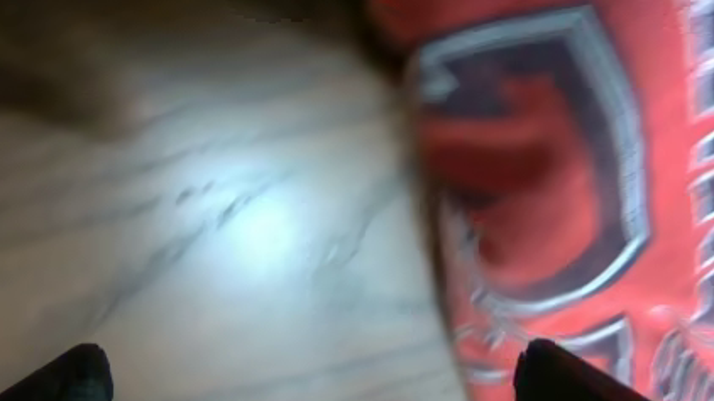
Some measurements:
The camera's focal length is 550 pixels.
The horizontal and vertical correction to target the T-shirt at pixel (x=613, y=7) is 5 cm to the right and 6 cm up.
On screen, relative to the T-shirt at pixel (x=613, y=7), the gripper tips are lower.
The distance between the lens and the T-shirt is 9 cm.
